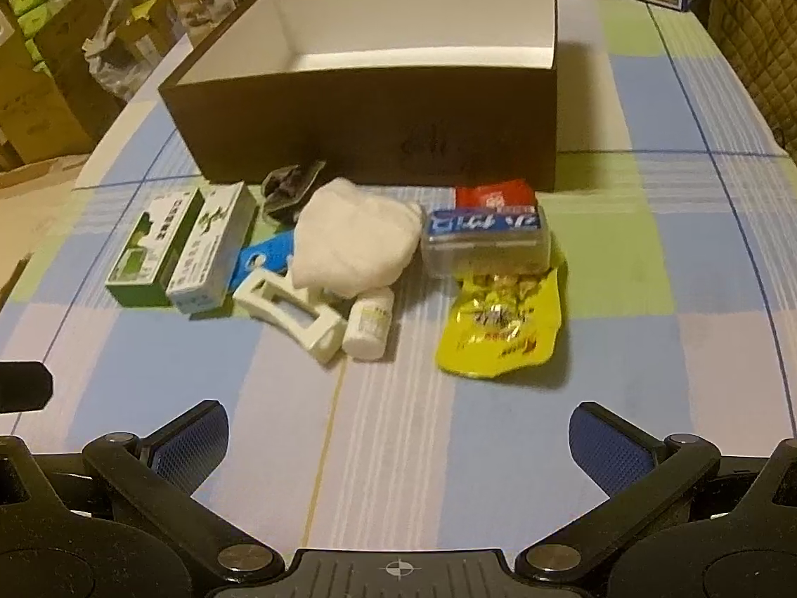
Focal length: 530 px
To line the yellow pouch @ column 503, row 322 up vertically with the small white bottle @ column 370, row 315 in the picture, must the yellow pouch slide to the right? Answer: no
To push the yellow pouch closer to the small white bottle @ column 370, row 315, which way in the camera image should the gripper shove it, right or left? Answer: left
